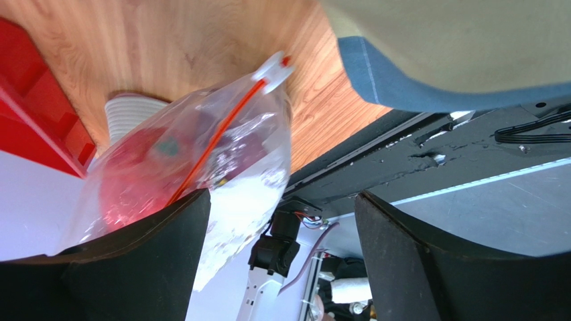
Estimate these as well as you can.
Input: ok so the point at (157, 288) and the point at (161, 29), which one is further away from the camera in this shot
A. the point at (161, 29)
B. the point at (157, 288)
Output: A
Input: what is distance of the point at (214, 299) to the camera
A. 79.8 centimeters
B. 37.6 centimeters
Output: A
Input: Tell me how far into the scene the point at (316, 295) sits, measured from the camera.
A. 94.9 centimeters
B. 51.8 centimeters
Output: A
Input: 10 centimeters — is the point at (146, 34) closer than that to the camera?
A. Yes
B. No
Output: B
